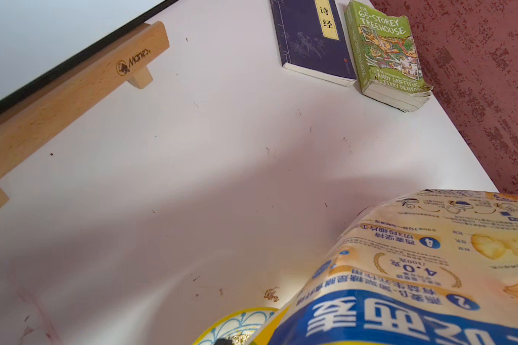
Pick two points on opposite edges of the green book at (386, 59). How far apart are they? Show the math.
Real span ~ 21.3 cm
Edges: (367, 5), (404, 111)
Span in the image = sqrt((404 - 367)**2 + (111 - 5)**2) = 112 px
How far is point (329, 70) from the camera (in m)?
0.392
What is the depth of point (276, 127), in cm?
31.9
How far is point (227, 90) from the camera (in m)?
0.303
